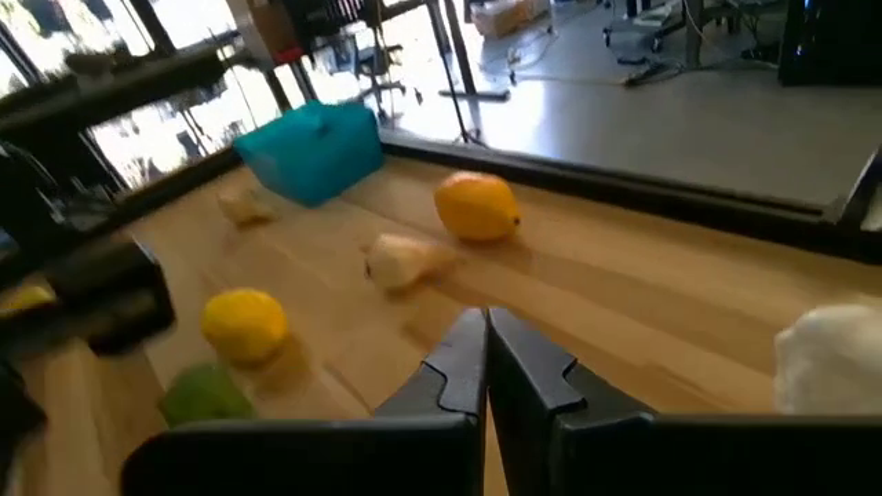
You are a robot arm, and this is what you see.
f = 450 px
Suppose the green fruit at pixel (x=203, y=394) slid a tiny bit left within the picture. Would its on-screen distance from the yellow lemon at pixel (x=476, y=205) grow?

yes

If a robot told to pick up whichever of the green fruit at pixel (x=203, y=394) or the yellow lemon is on the left grabbed the wrong one, which did it grab?

the yellow lemon

If objects in the photo were listed from top to bottom, which of the green fruit at pixel (x=203, y=394) or the yellow lemon would come later?

the green fruit

